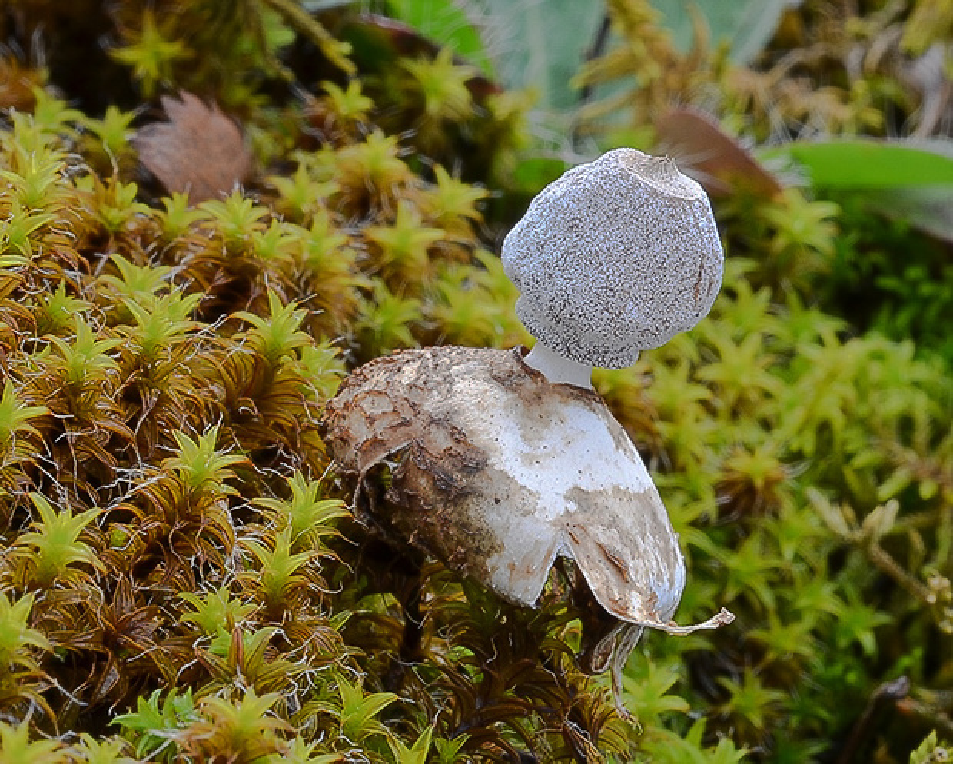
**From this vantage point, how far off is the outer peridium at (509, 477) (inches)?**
approx. 3.0 in

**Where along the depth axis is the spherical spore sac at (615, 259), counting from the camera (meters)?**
approx. 0.077 m

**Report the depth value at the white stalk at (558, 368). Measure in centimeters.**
approx. 8.2 cm

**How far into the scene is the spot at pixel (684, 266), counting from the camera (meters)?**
approx. 0.078 m

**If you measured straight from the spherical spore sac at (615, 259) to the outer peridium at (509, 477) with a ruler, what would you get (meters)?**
approx. 0.012 m

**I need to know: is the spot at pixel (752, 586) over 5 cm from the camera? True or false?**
true

